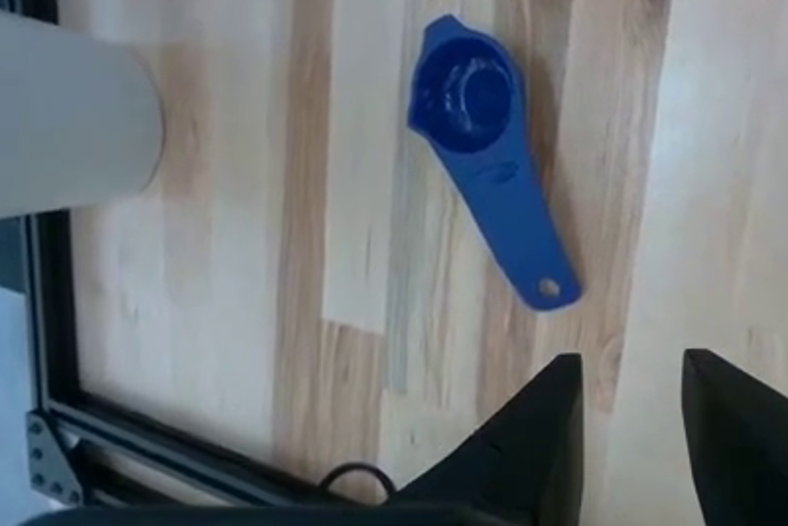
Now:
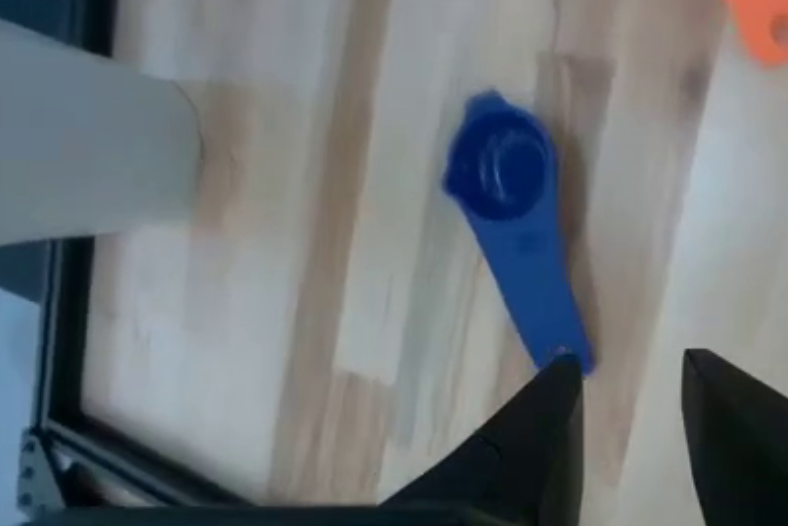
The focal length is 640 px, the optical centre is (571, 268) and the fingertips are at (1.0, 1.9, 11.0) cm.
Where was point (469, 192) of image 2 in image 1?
[436, 126]
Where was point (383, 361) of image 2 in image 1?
[370, 310]
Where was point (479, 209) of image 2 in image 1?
[448, 143]
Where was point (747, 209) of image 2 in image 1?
[721, 116]
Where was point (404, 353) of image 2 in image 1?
[390, 299]
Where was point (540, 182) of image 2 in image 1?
[507, 109]
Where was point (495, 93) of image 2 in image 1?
[453, 19]
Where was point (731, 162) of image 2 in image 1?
[702, 67]
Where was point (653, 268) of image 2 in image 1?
[630, 188]
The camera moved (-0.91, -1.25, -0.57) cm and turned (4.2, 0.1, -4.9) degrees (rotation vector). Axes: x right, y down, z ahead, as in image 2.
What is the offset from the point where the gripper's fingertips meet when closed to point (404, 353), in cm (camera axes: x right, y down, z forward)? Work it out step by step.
Same point in image 1: (390, 299)
Lens distortion: small
Corrected for the turn = (390, 299) rotated by (-4.2, -0.1, 4.9) degrees = (384, 330)
Parallax in y = 330 - 353 = -23 px
Pixels from centre = 330 - 268 = 62 px
Depth = (focal length * move down - pixels from centre * move ahead) / parallax = (640 * (-1.25) - 62 * (-0.57)) / (-23) = (-800 - (-35.34)) / (-23) = -764.66 / (-23) = 33.2 cm
Right of the camera = (x - centre x) * depth / focal length = (404 - 571) * 33.2 / 640 = -8.7 cm
Down from the camera = (y - centre y) * depth / focal length = (353 - 268) * 33.2 / 640 = 4.4 cm
From the fingertips = (right, down, depth) - fingertips = (-8.7, 4.4, 33.2) - (1.0, 1.9, 11.0) = (-9.7, 2.5, 22.2) cm
Between the fingers? no
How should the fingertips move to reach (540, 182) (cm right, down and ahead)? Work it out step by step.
Same point in image 1: (507, 109)
Lens distortion: small
Corrected for the turn = (507, 109) rotated by (-4.2, -0.1, 4.9) degrees = (518, 153)
Parallax in y = 153 - 182 = -29 px
Pixels from centre = 153 - 268 = -115 px
Depth = (focal length * move down - pixels from centre * move ahead) / parallax = (640 * (-1.25) - (-115) * (-0.57)) / (-29) = (-800 - 65.55) / (-29) = -865.55 / (-29) = 29.8 cm
Right of the camera = (x - centre x) * depth / focal length = (540 - 571) * 29.8 / 640 = -1.4 cm
Down from the camera = (y - centre y) * depth / focal length = (182 - 268) * 29.8 / 640 = -4.0 cm
From the fingertips = (right, down, depth) - fingertips = (-1.4, -4.0, 29.8) - (1.0, 1.9, 11.0) = (-2.4, -5.9, 18.8) cm
Between the fingers? no
